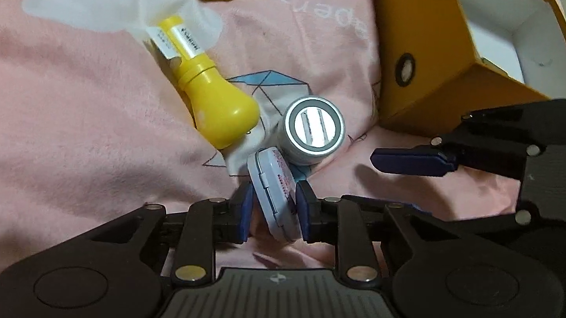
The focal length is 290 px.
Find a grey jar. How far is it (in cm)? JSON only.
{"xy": [314, 130], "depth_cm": 17.3}
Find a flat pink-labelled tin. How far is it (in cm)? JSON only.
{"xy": [274, 197], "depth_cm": 14.0}
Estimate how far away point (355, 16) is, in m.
0.228
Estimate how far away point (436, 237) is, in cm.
7.6
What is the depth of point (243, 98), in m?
0.165
